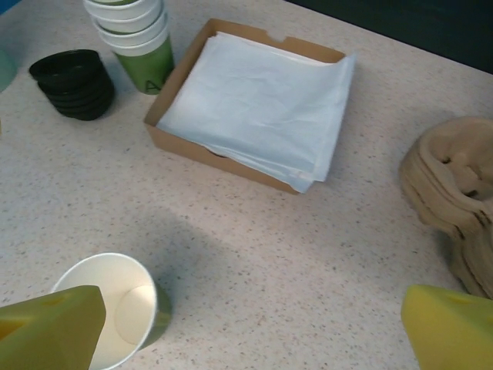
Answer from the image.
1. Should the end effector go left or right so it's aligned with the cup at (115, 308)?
left
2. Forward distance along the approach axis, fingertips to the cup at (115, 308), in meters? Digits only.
0.171
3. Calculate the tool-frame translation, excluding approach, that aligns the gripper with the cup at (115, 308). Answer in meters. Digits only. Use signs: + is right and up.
-0.149, -0.196
